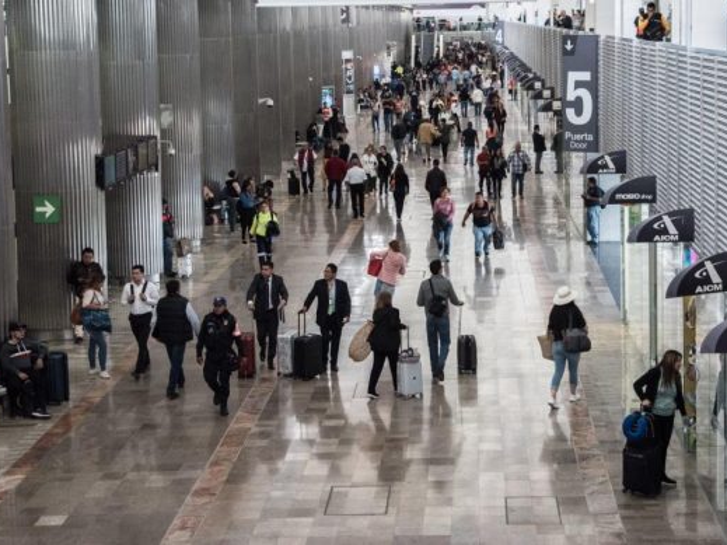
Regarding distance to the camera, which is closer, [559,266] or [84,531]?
[84,531]

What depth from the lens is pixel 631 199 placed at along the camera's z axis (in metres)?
20.1

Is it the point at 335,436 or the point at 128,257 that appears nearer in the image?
the point at 335,436

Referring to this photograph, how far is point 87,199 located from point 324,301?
518 cm

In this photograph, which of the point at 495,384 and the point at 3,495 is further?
the point at 495,384

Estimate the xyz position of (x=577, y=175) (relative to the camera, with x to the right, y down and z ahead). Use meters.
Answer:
(4.30, -1.94, 34.95)

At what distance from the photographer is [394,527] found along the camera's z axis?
49.9 ft

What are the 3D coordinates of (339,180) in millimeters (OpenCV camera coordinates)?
(-548, -2128, 40167)

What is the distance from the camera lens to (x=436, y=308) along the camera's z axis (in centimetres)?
2115

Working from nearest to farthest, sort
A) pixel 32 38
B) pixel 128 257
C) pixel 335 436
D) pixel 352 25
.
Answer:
1. pixel 335 436
2. pixel 32 38
3. pixel 128 257
4. pixel 352 25

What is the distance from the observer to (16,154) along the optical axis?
82.0 ft

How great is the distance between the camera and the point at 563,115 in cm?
2738

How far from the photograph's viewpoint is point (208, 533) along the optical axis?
15.2 metres

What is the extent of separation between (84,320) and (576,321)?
6365 mm

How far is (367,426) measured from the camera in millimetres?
19079

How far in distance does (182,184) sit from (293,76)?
20.2 meters

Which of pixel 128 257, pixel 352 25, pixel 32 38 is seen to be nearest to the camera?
pixel 32 38

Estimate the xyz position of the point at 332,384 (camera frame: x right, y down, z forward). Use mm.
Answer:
(-378, 1375, 21413)

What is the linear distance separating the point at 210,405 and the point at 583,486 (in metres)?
5.54

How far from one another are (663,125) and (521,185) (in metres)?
20.9

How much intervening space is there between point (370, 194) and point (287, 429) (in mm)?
24300

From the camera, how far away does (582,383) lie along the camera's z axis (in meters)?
21.0

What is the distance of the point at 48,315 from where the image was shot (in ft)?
82.1
